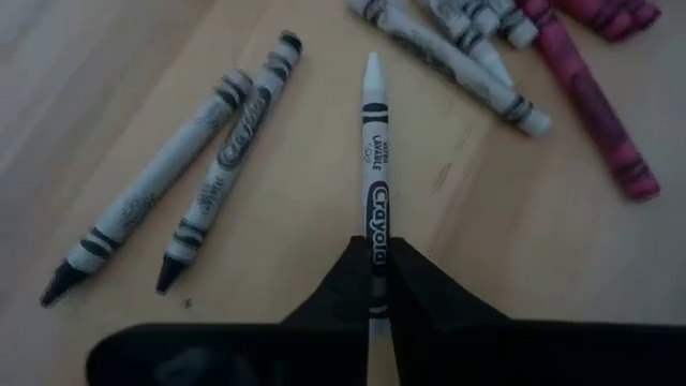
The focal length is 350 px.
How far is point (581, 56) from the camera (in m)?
0.12
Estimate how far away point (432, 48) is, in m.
0.12
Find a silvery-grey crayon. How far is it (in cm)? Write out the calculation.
Location: (127, 210)
Endpoints: (44, 305), (246, 75)
Span in pixels = sqrt((246 - 44)^2 + (305 - 75)^2) = 306 px
Actual span: about 9.1 cm
Depth = focal length * actual span / span in pixels = 350 * 9.1 / 306 = 10.4 cm
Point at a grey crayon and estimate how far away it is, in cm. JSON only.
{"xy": [430, 47], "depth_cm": 11.8}
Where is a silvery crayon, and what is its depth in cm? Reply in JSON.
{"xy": [467, 39], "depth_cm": 11.9}
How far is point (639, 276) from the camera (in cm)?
11.5
